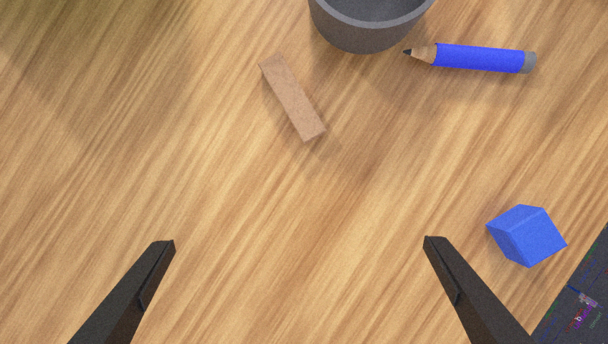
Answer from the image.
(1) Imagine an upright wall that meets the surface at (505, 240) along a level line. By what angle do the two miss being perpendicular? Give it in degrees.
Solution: approximately 90 deg
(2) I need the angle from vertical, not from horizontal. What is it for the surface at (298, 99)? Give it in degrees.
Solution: approximately 90 deg
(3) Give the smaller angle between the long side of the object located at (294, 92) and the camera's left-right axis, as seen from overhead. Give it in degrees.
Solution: approximately 60 deg
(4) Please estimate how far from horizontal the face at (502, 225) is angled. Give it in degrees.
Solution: approximately 90 deg
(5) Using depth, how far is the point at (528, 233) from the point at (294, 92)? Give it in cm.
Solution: approximately 17.8 cm
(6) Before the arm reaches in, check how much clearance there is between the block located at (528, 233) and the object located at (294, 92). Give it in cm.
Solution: approximately 13.2 cm
